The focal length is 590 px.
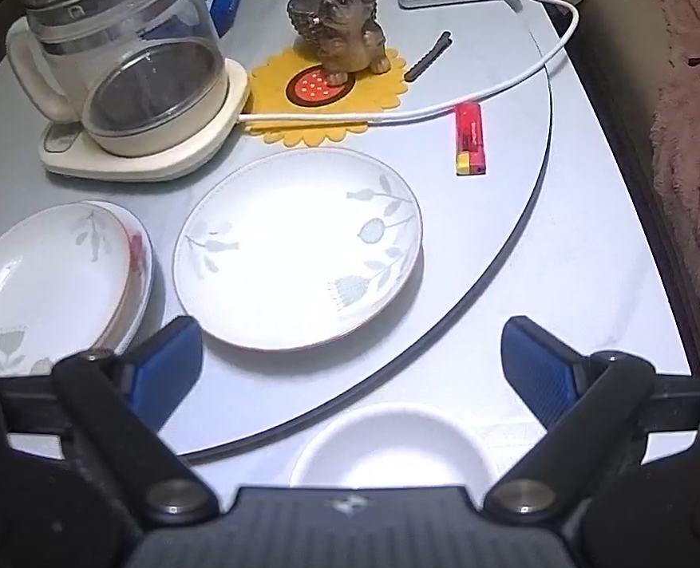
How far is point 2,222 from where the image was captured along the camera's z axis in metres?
0.560

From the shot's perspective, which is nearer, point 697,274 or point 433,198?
point 433,198

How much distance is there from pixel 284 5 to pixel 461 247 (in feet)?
1.496

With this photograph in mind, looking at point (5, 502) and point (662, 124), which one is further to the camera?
point (662, 124)

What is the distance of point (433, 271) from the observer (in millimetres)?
430

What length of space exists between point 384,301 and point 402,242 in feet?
0.176

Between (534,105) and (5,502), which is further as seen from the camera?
(534,105)

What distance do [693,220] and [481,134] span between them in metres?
0.618

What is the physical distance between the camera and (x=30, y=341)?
42.7cm

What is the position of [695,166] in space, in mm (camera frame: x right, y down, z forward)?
(620, -187, 917)

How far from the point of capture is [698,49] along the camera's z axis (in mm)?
1058

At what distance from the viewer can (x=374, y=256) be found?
1.448ft

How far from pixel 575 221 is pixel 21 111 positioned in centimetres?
69.9

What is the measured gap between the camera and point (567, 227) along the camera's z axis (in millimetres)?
449

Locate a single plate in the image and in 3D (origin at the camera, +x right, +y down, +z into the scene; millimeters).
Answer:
(300,262), at (-38, -17, 453)

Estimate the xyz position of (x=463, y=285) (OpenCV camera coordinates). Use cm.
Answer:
(8.0, 0.2, 41.8)

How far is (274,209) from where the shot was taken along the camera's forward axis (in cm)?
48.6

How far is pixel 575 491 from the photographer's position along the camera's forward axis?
2.43 inches
